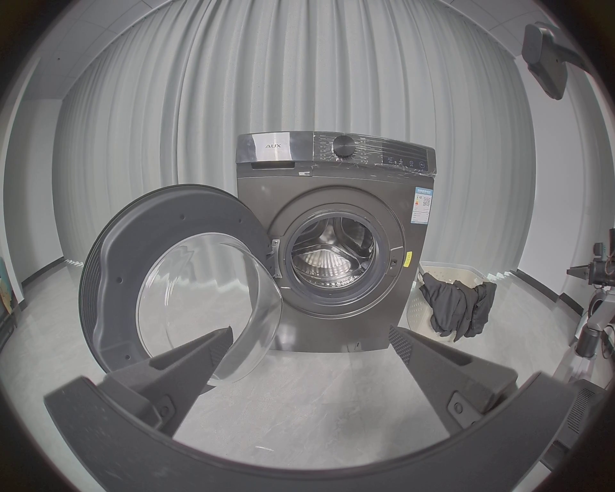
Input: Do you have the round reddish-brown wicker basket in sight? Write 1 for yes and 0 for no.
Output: 0
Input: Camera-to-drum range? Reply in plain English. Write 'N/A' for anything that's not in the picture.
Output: Looks like 82.2 centimeters.
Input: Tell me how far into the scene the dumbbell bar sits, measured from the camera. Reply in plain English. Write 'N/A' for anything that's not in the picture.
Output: N/A
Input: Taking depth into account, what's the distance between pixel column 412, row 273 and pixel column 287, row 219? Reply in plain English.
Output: ~46.1 centimeters
